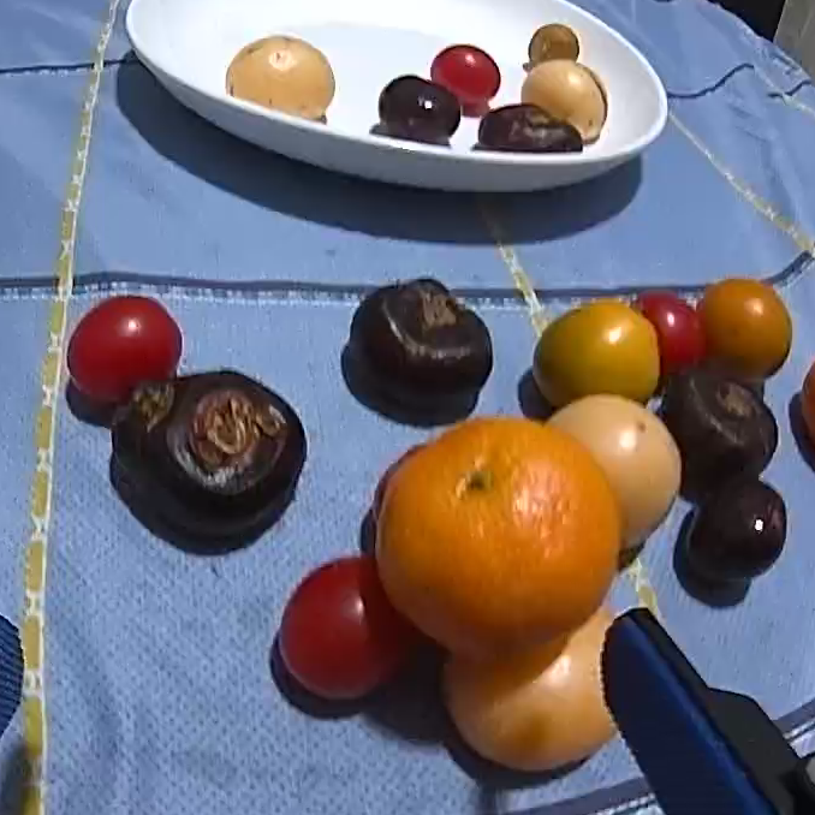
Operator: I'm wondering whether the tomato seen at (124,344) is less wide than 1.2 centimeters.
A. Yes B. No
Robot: B
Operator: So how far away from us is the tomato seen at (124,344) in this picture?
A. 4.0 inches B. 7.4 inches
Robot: B
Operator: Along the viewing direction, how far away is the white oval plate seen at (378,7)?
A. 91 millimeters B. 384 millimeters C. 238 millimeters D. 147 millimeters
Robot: B
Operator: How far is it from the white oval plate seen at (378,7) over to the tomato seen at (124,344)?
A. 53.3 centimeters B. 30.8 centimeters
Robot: B
